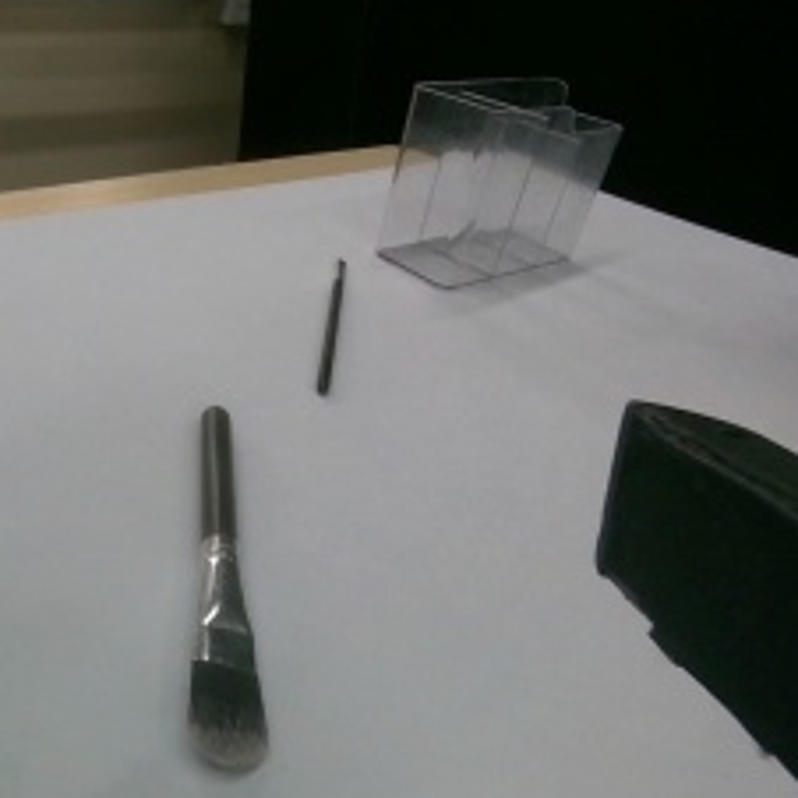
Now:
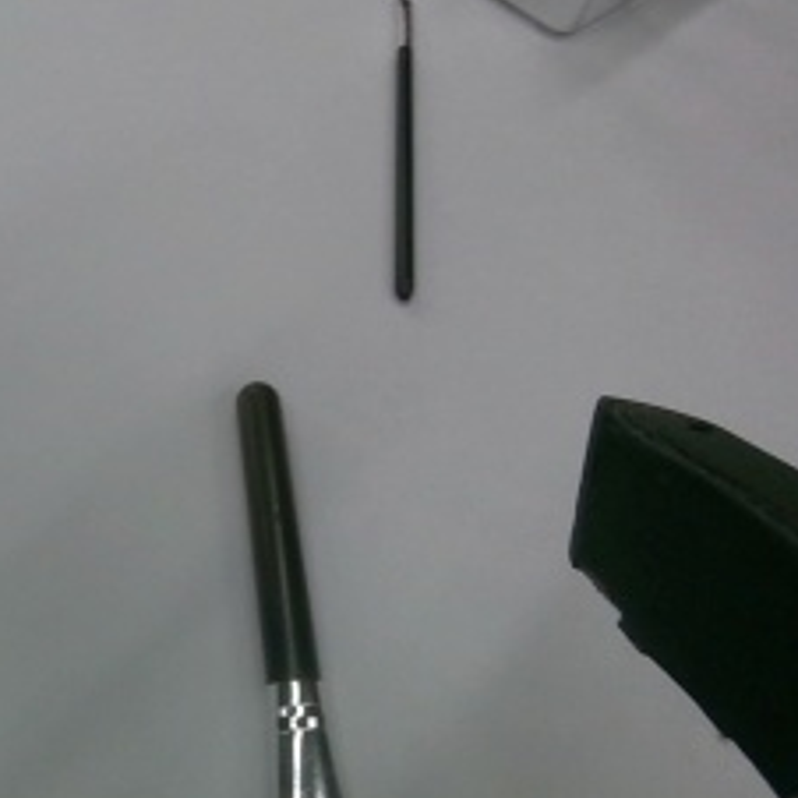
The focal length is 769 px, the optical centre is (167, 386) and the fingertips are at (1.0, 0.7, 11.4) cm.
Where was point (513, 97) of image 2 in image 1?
[411, 313]
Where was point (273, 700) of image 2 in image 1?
[203, 552]
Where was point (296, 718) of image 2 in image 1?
[212, 553]
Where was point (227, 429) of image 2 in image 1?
[189, 440]
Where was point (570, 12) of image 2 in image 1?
[452, 278]
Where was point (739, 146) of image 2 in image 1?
[564, 352]
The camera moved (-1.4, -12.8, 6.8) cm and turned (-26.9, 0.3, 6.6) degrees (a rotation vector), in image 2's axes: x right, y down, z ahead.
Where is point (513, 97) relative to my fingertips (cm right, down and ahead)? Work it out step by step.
In image 1: (411, 313)
Lens distortion: small
With the camera's turn undone = (411, 313) rotated by (26.9, -0.3, -6.6) degrees = (417, -135)
Parallax in y = -135 - 97 = -232 px
Pixels from centre = -135 - 386 = -521 px
Depth = (focal length * move down - pixels from centre * move ahead) / parallax = (769 * (-12.8) - (-521) * 6.8) / (-232) = (-9843.2 - (-3542.8)) / (-232) = -6300.4 / (-232) = 27.2 cm
Right of the camera: about 12.4 cm
Down from the camera: about -10.3 cm
Offset = (right, down, depth) - fingertips = (12.4, -10.3, 27.2) - (1.0, 0.7, 11.4) = (11.4, -11.0, 15.8) cm
Between the fingers? no
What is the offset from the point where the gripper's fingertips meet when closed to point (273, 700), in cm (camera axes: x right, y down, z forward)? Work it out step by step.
In image 1: (203, 552)
Lens distortion: small
With the camera's turn undone = (203, 552) rotated by (26.9, -0.3, -6.6) degrees = (197, 180)
Parallax in y = 180 - 700 = -520 px
Pixels from centre = 180 - 386 = -206 px
Depth = (focal length * move down - pixels from centre * move ahead) / parallax = (769 * (-12.8) - (-206) * 6.8) / (-520) = (-9843.2 - (-1400.8)) / (-520) = -8442.4 / (-520) = 16.2 cm
Right of the camera = (x - centre x) * depth / focal length = (273 - 167) * 16.2 / 769 = 2.2 cm
Down from the camera = (y - centre y) * depth / focal length = (700 - 386) * 16.2 / 769 = 6.6 cm
Offset = (right, down, depth) - fingertips = (2.2, 6.6, 16.2) - (1.0, 0.7, 11.4) = (1.2, 5.9, 4.8) cm
Between the fingers? no
